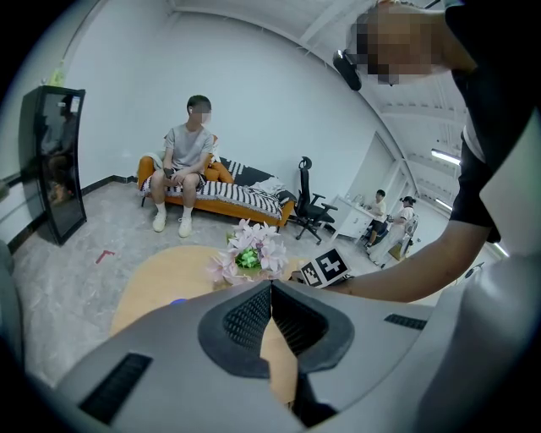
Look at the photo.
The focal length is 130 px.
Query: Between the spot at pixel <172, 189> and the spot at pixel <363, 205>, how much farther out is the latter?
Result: 1.86 m
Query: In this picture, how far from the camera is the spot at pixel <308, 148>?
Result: 1.82 m
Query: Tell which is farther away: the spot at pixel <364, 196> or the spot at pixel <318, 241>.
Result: the spot at pixel <364, 196>
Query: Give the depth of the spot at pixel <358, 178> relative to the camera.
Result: 2.43 m
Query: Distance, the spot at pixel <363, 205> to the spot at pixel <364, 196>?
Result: 0.25 m
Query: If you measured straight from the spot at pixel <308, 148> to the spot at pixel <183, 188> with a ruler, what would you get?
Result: 1.82 m
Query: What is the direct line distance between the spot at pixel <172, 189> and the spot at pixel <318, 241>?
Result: 2.11 m
